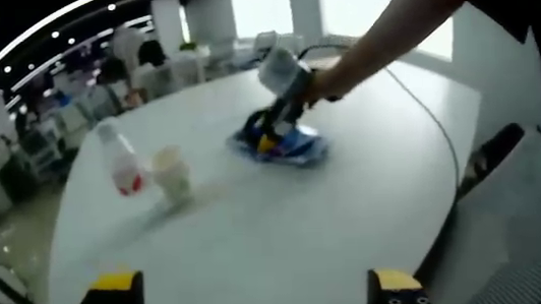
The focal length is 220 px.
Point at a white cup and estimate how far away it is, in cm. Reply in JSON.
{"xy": [169, 167], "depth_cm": 29.7}
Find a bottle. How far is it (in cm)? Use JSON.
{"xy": [126, 168], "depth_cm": 26.7}
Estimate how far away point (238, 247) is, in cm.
27.2
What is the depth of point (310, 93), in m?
0.326
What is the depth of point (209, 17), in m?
4.201
